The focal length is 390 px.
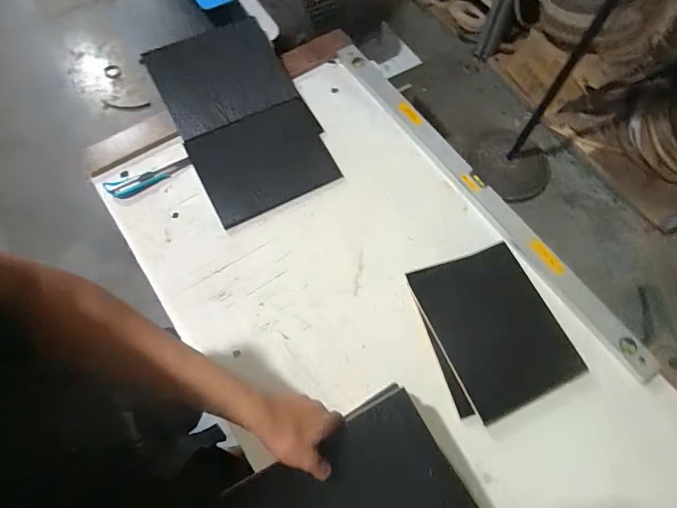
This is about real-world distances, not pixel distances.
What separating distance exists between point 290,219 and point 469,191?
38.9 centimetres

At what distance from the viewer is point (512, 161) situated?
5.767ft

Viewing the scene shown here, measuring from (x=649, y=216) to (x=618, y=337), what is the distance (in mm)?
1335

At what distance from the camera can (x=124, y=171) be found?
0.885 meters

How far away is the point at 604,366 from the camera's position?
71.4 centimetres

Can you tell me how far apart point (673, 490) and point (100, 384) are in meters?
0.854

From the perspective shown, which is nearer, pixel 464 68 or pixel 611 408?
pixel 611 408

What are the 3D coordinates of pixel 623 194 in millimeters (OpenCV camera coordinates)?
(1323, -275, 1778)

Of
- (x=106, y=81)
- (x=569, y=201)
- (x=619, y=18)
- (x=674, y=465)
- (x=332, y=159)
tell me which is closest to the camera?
(x=674, y=465)

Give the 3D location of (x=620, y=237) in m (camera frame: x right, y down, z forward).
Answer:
(1.276, -0.074, 1.729)

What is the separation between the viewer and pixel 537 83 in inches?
75.50

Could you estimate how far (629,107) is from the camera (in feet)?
5.746

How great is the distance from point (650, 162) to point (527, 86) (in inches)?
26.38

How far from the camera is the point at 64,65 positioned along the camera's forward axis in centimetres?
212.4

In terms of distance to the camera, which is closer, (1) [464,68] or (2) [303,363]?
(2) [303,363]

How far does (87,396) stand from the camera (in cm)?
43.0

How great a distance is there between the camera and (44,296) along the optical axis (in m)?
0.400

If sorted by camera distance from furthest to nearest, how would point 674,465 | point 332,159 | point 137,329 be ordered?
point 332,159, point 674,465, point 137,329

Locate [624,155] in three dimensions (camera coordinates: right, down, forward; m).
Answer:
(1.348, -0.464, 1.802)

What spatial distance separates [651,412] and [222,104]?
1051 mm

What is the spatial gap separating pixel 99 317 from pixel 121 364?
57 mm

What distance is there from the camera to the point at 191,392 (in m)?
0.457

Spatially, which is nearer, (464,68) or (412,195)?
(412,195)
